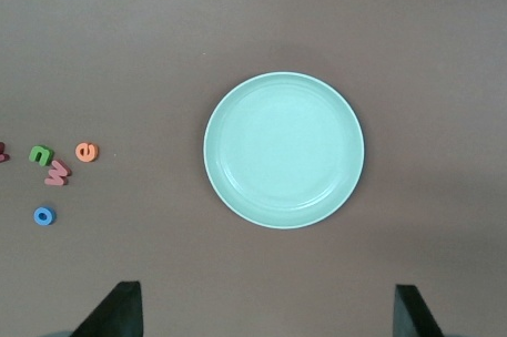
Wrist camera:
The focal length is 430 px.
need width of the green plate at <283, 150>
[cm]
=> I'd estimate 20.2 cm.
